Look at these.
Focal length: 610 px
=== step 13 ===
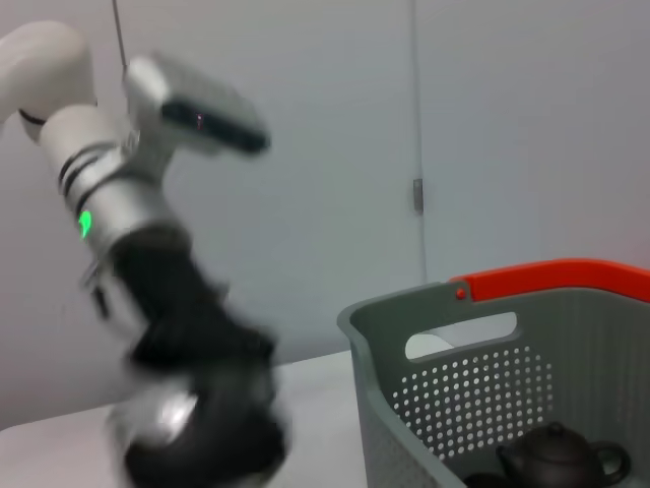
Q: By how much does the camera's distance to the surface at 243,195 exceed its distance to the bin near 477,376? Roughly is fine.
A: by 25 centimeters
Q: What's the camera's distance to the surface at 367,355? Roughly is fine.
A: 40 centimeters, roughly.
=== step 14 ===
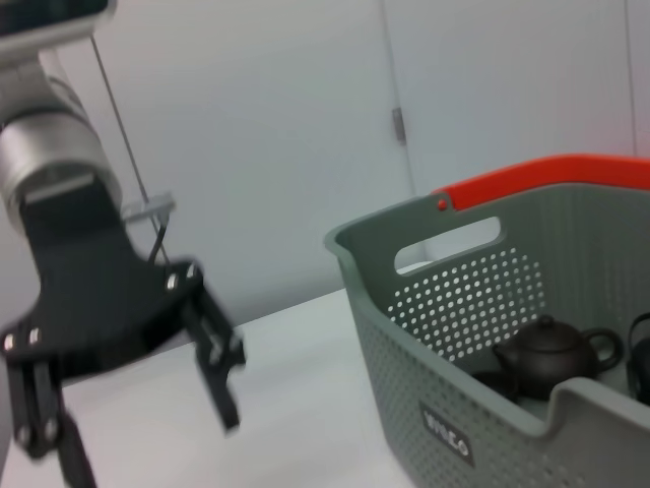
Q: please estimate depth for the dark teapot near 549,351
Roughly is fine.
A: About 53 centimeters from the camera.
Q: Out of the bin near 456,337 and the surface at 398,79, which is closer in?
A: The bin near 456,337 sits closer.
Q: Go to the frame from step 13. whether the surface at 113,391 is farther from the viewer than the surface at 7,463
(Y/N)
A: Y
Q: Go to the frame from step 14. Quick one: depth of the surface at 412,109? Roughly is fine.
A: Its depth is about 83 centimeters.
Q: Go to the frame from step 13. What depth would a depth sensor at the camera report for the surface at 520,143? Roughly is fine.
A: The surface at 520,143 sits about 79 centimeters away.
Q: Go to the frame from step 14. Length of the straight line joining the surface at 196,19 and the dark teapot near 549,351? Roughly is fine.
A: It's about 55 centimeters.
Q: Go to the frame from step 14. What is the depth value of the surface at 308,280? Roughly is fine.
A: Maybe 89 centimeters.
